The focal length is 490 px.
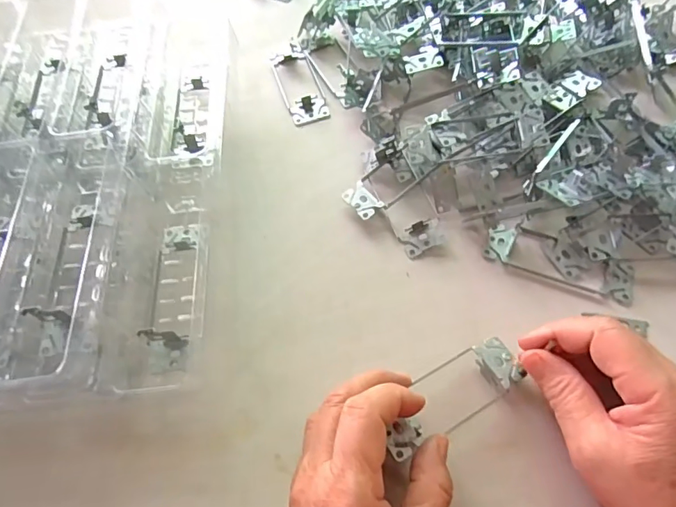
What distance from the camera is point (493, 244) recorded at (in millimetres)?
372

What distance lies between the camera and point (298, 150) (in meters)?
0.429

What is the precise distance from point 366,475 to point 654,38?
18.12 inches

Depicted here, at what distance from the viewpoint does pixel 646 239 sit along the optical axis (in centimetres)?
36.3

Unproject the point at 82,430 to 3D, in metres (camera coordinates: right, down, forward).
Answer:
(-0.170, 0.118, 0.325)

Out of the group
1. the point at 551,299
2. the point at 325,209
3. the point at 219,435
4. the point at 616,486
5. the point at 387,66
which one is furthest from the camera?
the point at 387,66

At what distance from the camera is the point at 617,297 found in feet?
1.131

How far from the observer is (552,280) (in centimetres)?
35.6

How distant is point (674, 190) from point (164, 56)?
0.430 meters

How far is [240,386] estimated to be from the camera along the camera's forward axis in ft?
1.087

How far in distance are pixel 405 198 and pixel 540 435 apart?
197 millimetres

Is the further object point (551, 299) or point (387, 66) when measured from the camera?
point (387, 66)

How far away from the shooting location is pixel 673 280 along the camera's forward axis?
0.350 meters

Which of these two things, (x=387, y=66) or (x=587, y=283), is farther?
(x=387, y=66)

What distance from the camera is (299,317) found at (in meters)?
0.355

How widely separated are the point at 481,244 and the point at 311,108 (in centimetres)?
20.1

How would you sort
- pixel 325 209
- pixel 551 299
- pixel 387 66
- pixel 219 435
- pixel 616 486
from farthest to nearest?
pixel 387 66, pixel 325 209, pixel 551 299, pixel 219 435, pixel 616 486

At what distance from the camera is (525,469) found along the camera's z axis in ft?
0.974

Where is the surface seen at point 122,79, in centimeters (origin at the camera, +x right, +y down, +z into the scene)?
(-17.7, -14.2, 39.9)

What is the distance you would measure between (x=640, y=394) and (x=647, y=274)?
140 mm

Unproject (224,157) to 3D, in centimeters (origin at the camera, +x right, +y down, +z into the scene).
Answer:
(-9.6, -8.1, 41.2)

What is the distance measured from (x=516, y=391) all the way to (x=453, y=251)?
10.9 cm
